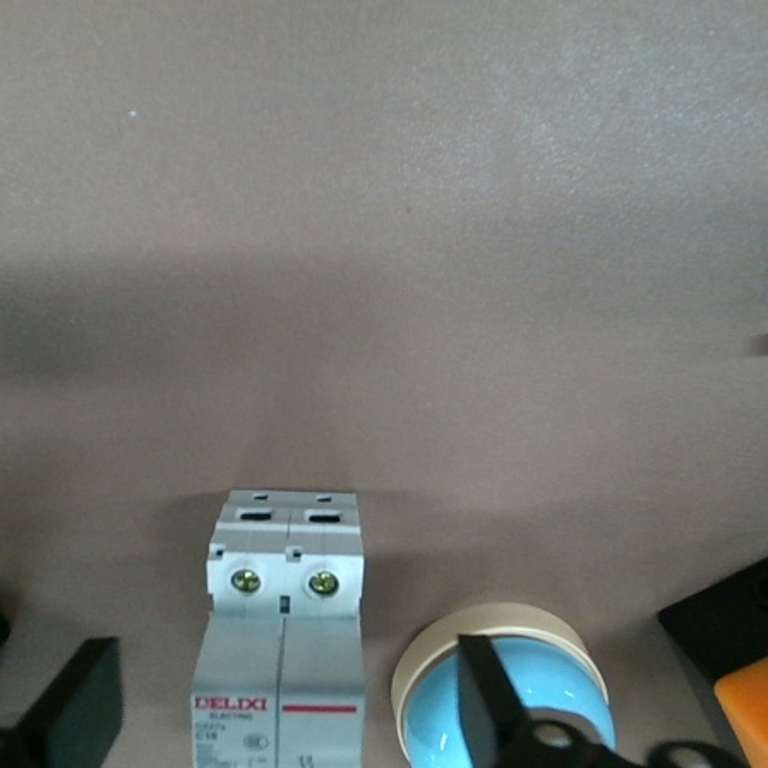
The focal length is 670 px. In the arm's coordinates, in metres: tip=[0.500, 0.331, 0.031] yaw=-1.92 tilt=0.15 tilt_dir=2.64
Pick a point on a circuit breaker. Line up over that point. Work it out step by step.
Circuit breaker: pixel (280, 678)
Spot straight below the gripper: (287, 655)
Error right in the image ≈ 0.001 m
Error up in the image ≈ 0.013 m (measured parallel to the ground, though from here the point appears below the landing spot)
Image right, in the arm's axes = (cos(yaw), sin(yaw)) = (cos(-1.92), sin(-1.92)) = (-0.342, -0.940)
Image up, in the arm's axes = (-sin(yaw), cos(yaw)) = (0.940, -0.342)
Move = error right × image right + error up × image up = 0.001 × (-0.342, -0.940) + 0.013 × (0.940, -0.342) = (0.012, -0.005) m
Target = tip + move = (0.500, 0.331) + (0.012, -0.005) = (0.512, 0.326) m
Distance to move = √(0.012² + (-0.005)²) = 0.013 m
Lined up to begin with (within 0.02 m)? 0.013 < 0.02, so yes
